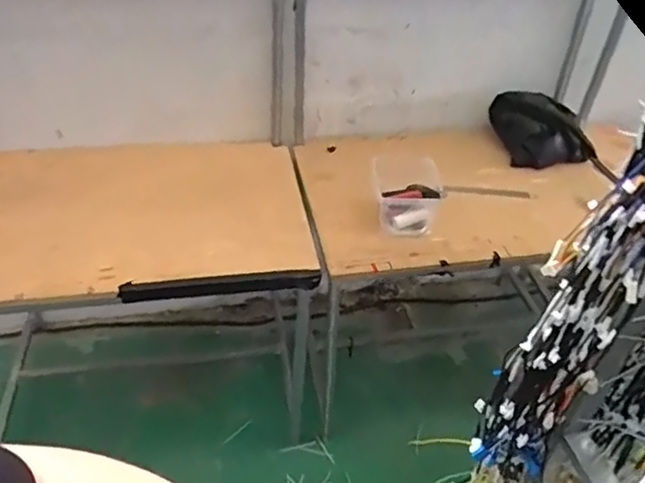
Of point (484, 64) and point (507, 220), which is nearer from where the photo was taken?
point (507, 220)

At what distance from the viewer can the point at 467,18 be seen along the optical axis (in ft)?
5.40

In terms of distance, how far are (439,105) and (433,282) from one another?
74.9cm

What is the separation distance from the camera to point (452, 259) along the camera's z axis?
138.6 centimetres

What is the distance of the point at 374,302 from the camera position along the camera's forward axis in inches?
87.44

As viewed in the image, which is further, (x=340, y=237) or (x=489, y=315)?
(x=489, y=315)

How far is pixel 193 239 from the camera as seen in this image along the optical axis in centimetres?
154.1

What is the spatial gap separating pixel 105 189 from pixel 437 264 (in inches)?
34.36

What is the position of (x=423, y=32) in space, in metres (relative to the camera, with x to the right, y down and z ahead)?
(0.289, -0.597, 1.660)

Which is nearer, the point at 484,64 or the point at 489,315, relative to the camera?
the point at 484,64

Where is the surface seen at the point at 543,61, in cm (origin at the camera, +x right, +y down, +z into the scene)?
(65.8, -53.7, 173.2)

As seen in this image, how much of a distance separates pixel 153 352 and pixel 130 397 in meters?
0.15

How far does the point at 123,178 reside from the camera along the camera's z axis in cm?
155.0

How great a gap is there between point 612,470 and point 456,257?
55.8 cm

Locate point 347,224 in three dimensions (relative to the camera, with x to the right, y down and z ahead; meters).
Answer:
(0.067, -0.044, 1.529)

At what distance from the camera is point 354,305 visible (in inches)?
87.84

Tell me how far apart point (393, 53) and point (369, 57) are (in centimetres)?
6.9

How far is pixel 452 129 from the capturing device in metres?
1.79

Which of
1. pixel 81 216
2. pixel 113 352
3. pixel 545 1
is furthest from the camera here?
pixel 113 352

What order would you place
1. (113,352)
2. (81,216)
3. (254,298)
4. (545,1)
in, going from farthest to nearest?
1. (254,298)
2. (113,352)
3. (545,1)
4. (81,216)

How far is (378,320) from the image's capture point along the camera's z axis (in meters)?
2.07

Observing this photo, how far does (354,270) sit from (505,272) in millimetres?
1200

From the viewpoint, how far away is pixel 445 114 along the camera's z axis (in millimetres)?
1796
